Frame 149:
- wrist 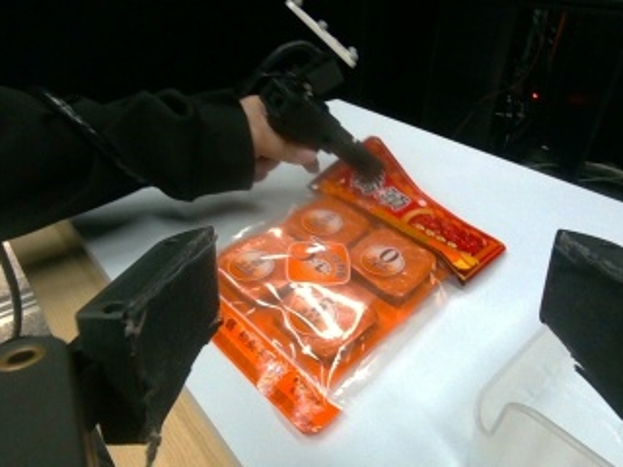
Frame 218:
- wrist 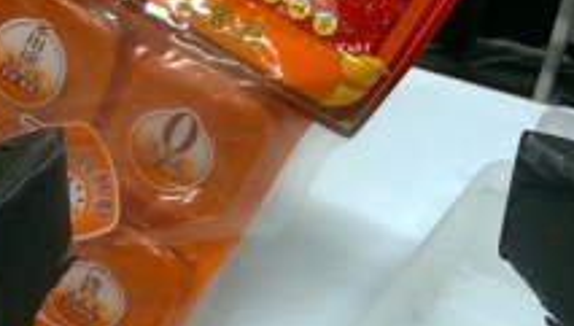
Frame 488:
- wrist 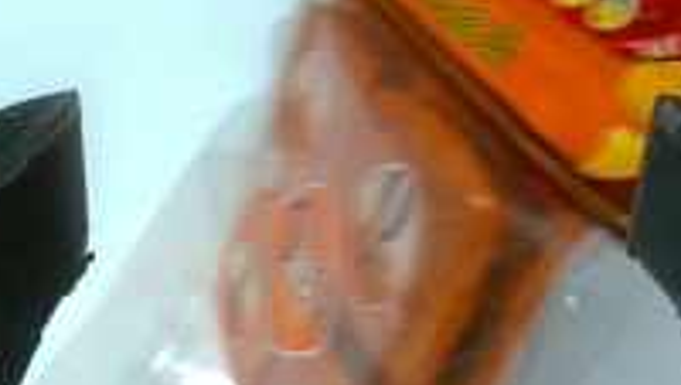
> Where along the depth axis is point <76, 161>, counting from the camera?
8.9 cm
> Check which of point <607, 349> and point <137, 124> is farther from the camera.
point <137, 124>
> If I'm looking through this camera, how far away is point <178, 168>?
39.9 cm
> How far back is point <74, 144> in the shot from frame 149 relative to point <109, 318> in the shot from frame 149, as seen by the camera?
28.1 cm
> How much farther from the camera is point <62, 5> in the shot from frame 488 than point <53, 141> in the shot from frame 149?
20.4 cm
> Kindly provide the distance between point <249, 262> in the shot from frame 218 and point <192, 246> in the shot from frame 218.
12.0 cm
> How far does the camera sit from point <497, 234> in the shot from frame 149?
42.2 cm
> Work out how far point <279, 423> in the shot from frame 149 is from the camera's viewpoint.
25.3 cm
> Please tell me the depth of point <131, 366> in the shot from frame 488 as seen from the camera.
31.8 cm
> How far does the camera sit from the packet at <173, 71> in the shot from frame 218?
22.8 cm
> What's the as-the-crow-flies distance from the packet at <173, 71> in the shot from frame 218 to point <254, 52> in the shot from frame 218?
3.4 cm
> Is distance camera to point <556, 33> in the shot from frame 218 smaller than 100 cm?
nope
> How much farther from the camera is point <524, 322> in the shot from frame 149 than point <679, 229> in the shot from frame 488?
22.6 cm
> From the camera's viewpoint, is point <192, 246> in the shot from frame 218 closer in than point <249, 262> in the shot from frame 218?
yep
